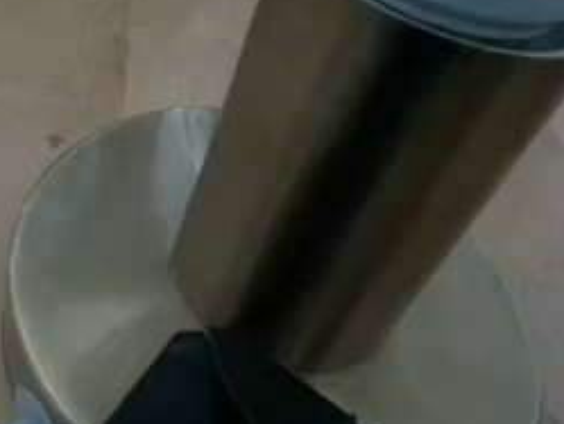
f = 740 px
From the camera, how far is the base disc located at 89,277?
It's roughly 0.115 m from the lens.

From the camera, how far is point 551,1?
It's roughly 0.084 m from the lens.

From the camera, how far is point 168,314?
It's roughly 0.116 m from the lens.

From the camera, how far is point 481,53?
It's roughly 0.082 m from the lens.

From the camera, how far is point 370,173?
It's roughly 0.093 m from the lens.

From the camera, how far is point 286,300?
It's roughly 0.108 m from the lens.

